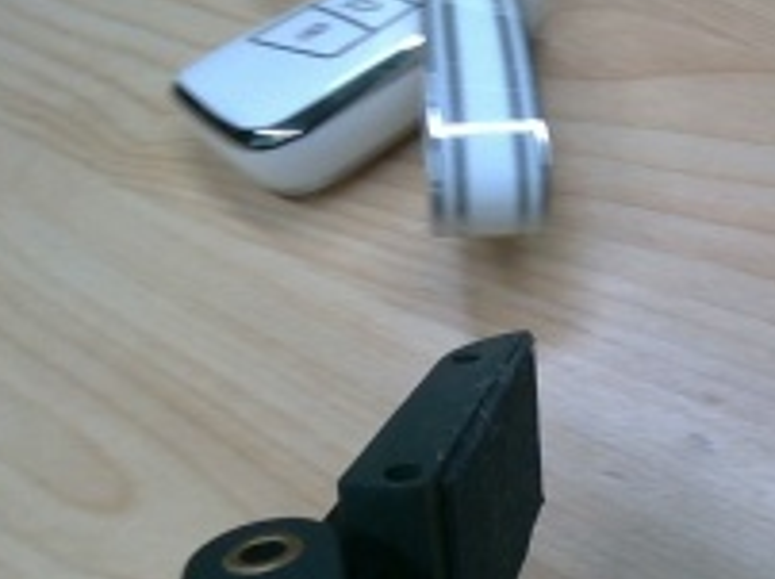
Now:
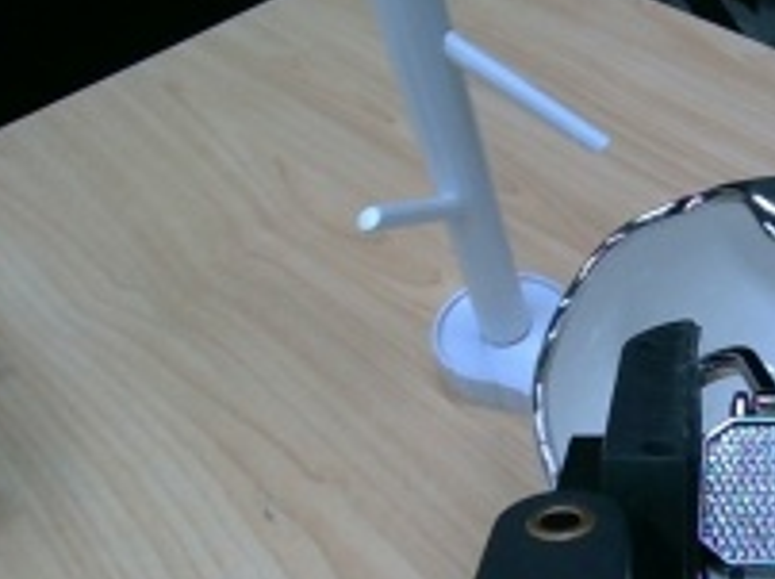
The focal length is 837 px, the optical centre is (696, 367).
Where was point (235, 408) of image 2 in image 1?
out of view
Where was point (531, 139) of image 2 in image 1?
out of view
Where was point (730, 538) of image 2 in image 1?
moved
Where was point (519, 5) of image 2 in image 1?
out of view
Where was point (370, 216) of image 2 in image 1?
out of view
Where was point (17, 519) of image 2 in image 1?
out of view
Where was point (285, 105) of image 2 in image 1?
out of view
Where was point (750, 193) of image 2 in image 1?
out of view
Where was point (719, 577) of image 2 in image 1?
moved
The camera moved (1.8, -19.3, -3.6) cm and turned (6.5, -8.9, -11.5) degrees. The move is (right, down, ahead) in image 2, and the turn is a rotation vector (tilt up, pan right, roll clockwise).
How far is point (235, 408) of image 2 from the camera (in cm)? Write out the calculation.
Match in image 1: out of view, so can't triangulate
Estimated depth ≈ 33.0 cm
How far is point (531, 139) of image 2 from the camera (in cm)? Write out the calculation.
Match in image 1: out of view, so can't triangulate
Estimated depth ≈ 43.0 cm
